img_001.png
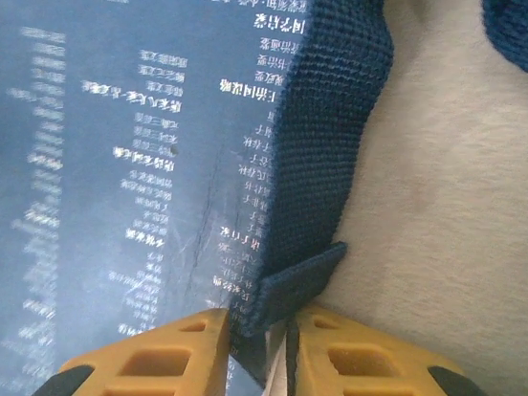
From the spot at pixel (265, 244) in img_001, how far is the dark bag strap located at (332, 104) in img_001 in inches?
About 1.2 in.
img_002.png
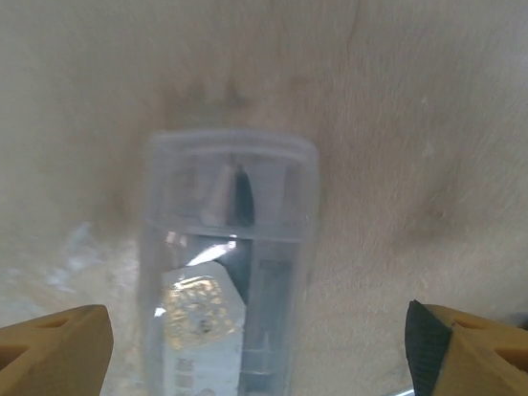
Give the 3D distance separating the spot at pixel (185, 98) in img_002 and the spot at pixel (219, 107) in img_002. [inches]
About 0.4 in.
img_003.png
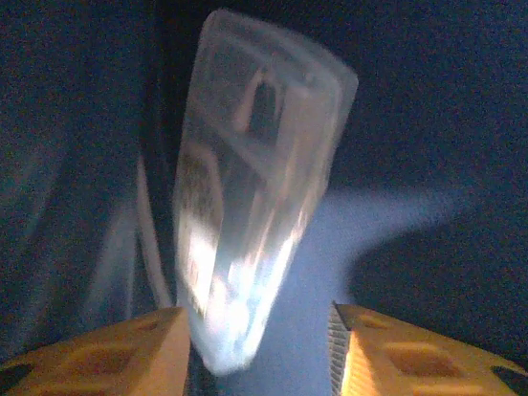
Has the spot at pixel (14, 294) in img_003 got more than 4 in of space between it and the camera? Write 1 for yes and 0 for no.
0
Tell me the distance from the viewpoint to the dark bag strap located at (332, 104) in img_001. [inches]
Around 2.8 in.
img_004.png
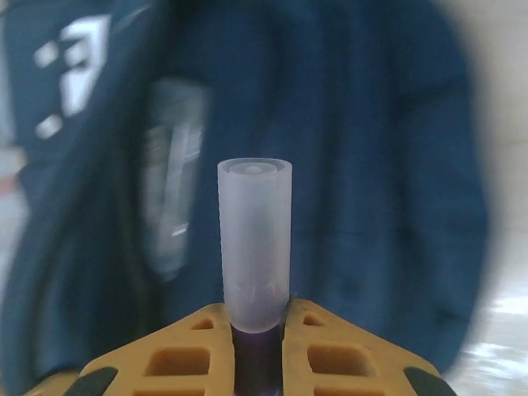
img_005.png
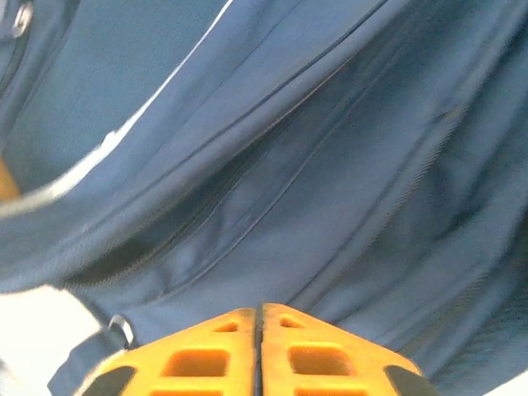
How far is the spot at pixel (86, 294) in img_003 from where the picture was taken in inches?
3.6 in, roughly.
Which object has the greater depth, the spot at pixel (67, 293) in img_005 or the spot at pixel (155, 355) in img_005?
The spot at pixel (67, 293) in img_005 is further away.
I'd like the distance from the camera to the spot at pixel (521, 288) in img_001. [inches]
It's about 2.5 in away.
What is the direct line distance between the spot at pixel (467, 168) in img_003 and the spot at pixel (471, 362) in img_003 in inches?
The distance is about 1.3 in.
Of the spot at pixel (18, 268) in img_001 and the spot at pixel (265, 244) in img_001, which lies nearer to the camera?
That would be the spot at pixel (265, 244) in img_001.
